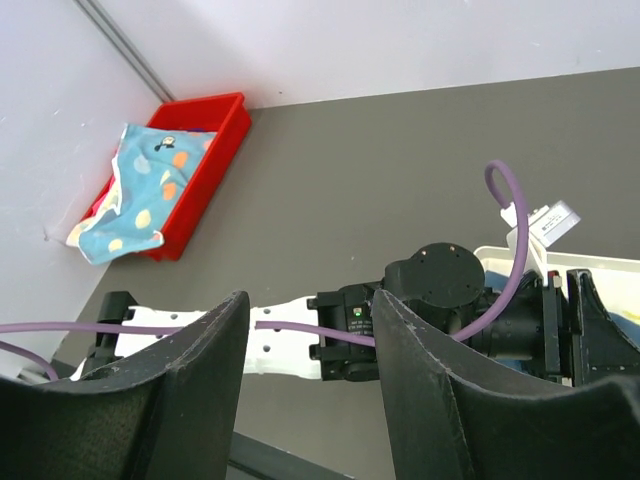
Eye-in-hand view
depth of the spot at pixel column 277, row 428
Tell me briefly.
Its depth is about 543 mm.
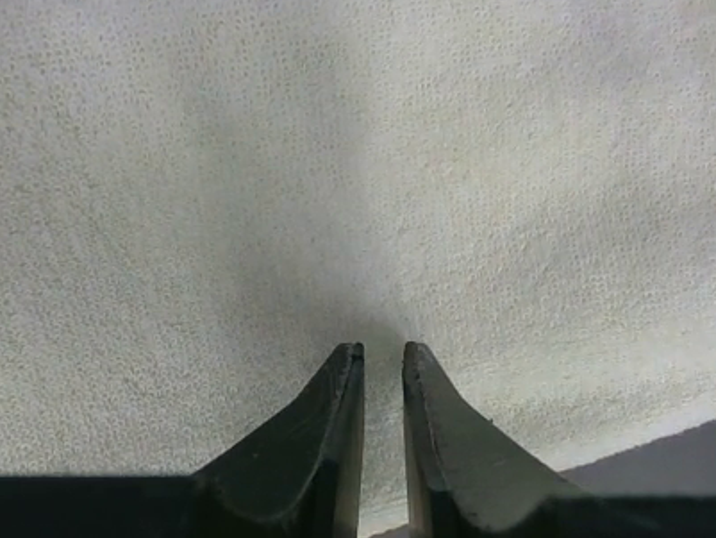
depth of the spot at pixel column 177, row 72
Tell me briefly.
Its depth is about 126 mm.
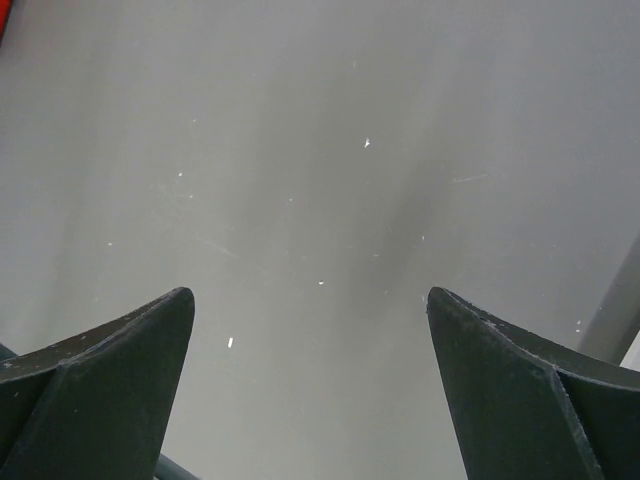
depth of the spot at pixel column 455, row 186
Tell me briefly.
Its depth is about 263 mm.
